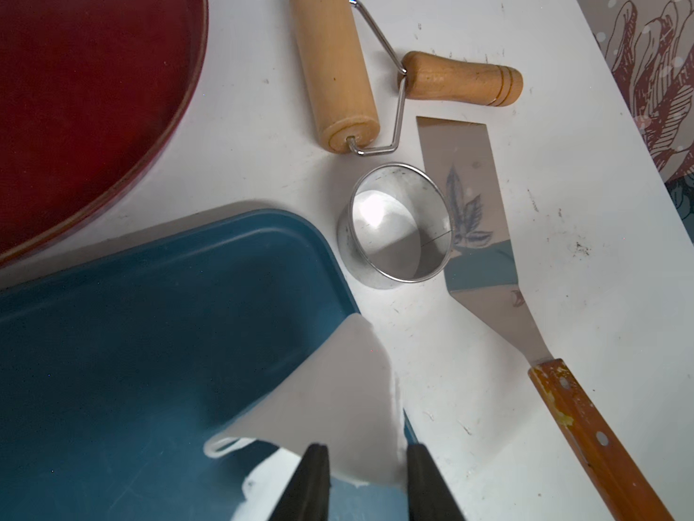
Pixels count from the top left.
If the image were rotated 180 degrees, which side would the blue board at (89,371) be on, right or left?
(A) left (B) right
Answer: B
When the glossy red round tray at (61,83) is dragged toward the photo's centre, which side of it trails, right or left?
(A) right (B) left
Answer: B
Which side edge, left or right, could the blue board at (89,371) reach only after the longer sideways trip?
(A) right (B) left
Answer: A
